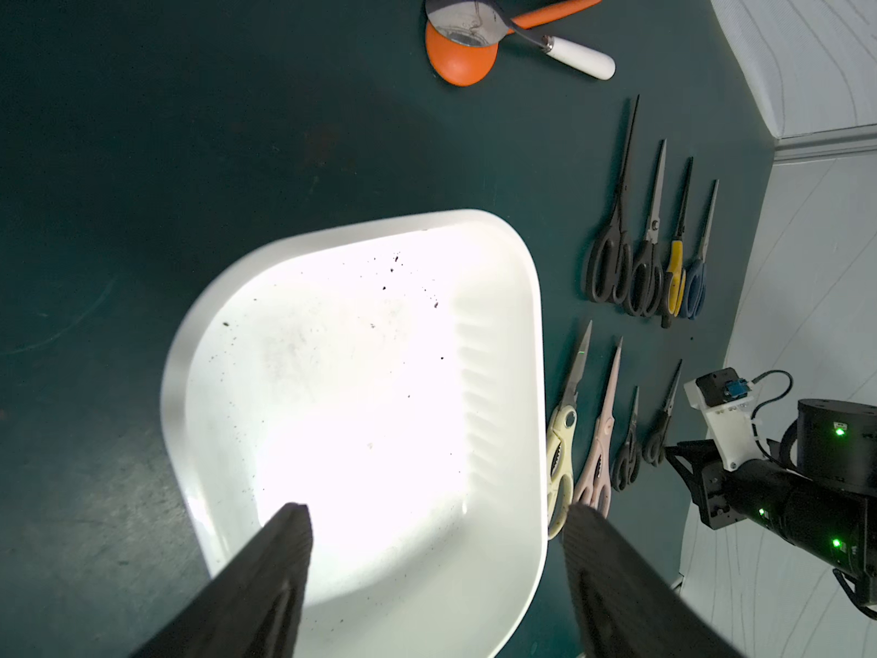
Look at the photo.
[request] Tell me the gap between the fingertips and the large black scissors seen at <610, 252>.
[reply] 28cm
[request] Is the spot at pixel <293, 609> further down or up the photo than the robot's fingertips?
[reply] down
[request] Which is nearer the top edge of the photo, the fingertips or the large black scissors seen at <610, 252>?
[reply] the large black scissors seen at <610, 252>
